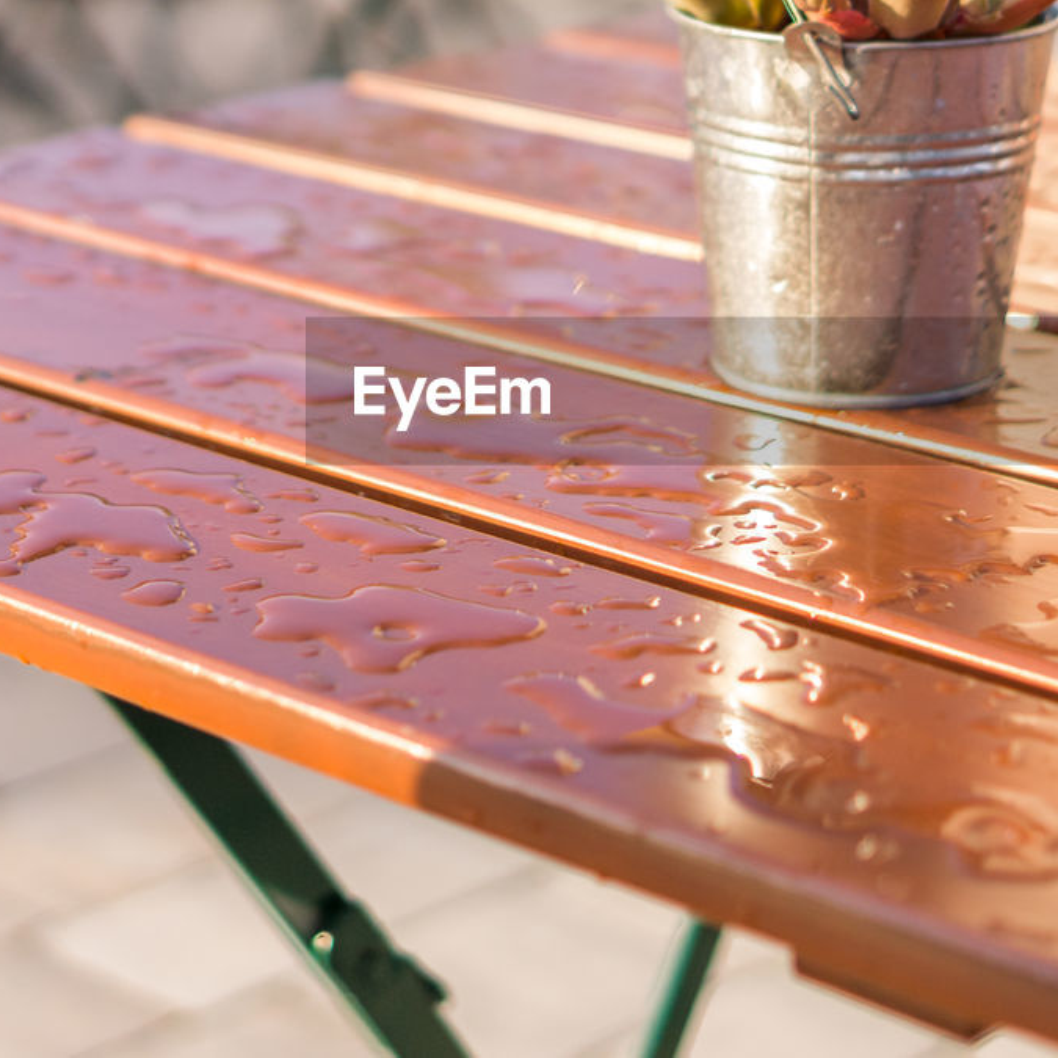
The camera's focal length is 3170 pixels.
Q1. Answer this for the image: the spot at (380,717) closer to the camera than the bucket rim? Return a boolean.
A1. true

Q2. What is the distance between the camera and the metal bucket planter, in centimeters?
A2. 86.3 cm

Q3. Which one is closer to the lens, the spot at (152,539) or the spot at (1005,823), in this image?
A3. the spot at (1005,823)

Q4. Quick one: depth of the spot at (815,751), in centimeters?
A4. 69.4 cm

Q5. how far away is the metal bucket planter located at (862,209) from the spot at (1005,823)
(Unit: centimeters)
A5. 23.9 cm

